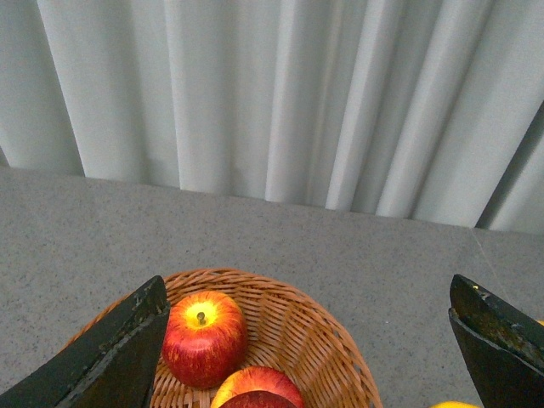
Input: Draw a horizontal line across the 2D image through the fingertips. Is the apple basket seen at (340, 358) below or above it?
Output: Below.
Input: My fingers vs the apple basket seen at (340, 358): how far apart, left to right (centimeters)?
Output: Right: 4.6 cm.
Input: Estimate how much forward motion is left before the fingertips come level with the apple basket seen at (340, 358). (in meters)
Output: About 0.096 m.
